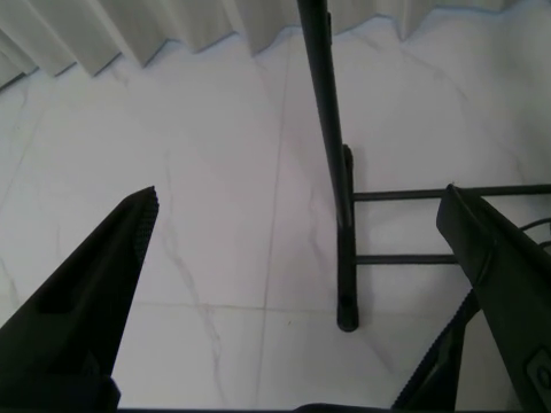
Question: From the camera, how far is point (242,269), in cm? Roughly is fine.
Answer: Somewhere near 80 cm.

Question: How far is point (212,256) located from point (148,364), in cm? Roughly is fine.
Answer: Estimated: 25 cm.

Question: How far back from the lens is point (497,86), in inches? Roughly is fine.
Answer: Around 35 in.

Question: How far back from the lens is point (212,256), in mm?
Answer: Approximately 830 mm.

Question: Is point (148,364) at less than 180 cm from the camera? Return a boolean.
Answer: True

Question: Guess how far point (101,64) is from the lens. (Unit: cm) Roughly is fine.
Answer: About 117 cm from the camera.

